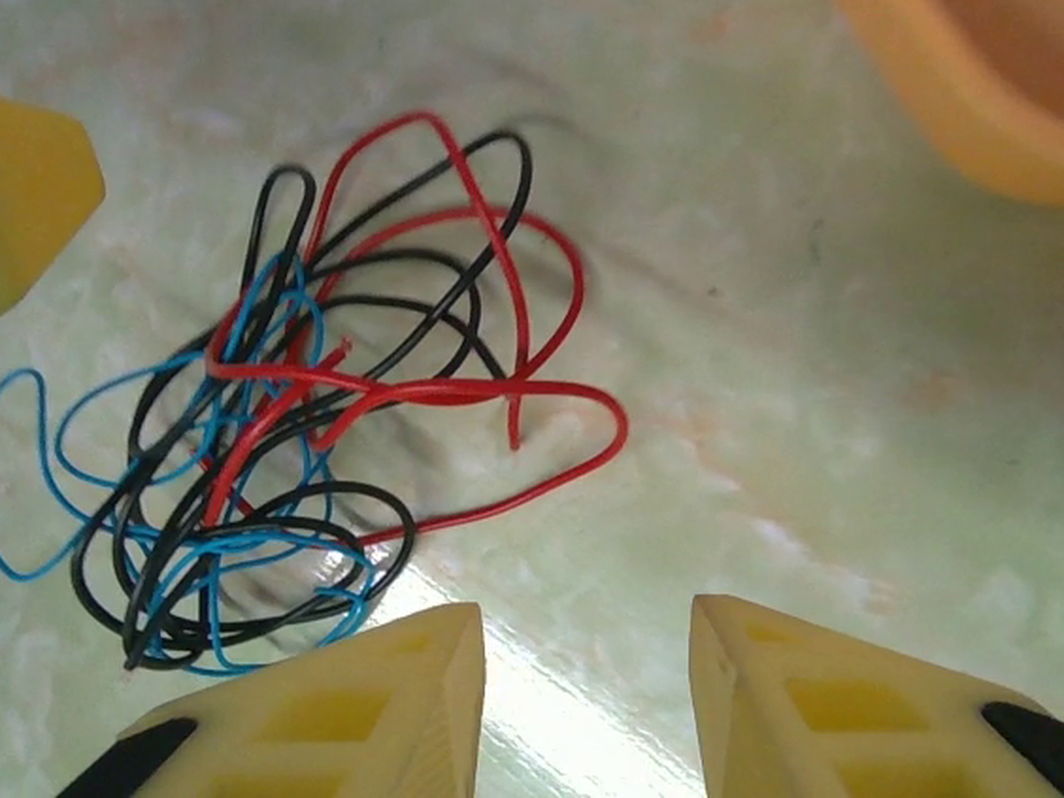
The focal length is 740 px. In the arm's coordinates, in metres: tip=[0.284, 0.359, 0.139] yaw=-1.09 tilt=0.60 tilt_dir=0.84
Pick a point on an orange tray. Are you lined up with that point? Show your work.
Orange tray: at (1010, 14)
Spot straight below the gripper: (685, 522)
Error right in the image ~ 0.094 m
Error up in the image ~ 0.135 m
Image right, in the arm's axes = (cos(yaw), sin(yaw)) = (cos(-1.09), sin(-1.09)) = (0.462, -0.887)
Image up, in the arm's axes = (-sin(yaw), cos(yaw)) = (0.887, 0.462)
Move = error right * image right + error up * image up = 0.094 * (0.462, -0.887) + 0.135 * (0.887, 0.462) = (0.163, -0.021) m
Goal = tip + move = (0.284, 0.359) + (0.163, -0.021) = (0.447, 0.338) m
Length of the move = sqrt(0.163**2 + (-0.021)**2) = 0.164 m
Lined up (within 0.02 m)? 0.164 >= 0.02, so no
